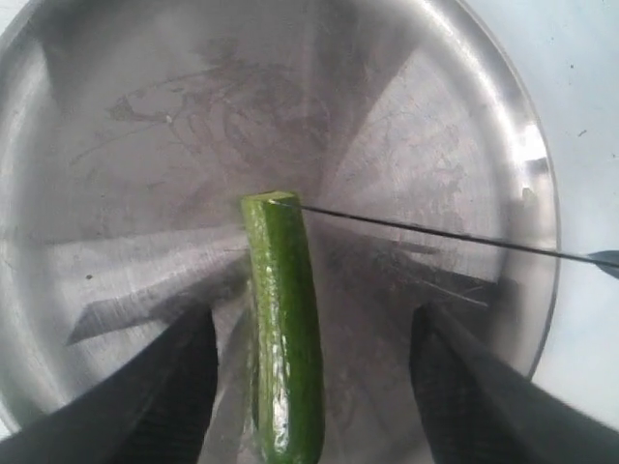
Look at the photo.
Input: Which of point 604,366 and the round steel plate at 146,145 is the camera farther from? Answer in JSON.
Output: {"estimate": "point 604,366"}
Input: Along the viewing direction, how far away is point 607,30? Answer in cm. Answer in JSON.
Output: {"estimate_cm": 30.0}
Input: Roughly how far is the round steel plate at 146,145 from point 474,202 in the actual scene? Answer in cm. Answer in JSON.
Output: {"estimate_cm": 16.1}
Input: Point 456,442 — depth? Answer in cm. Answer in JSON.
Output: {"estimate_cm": 8.8}
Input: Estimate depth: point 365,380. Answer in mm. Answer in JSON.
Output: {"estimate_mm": 214}
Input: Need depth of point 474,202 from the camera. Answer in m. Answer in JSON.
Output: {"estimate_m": 0.245}
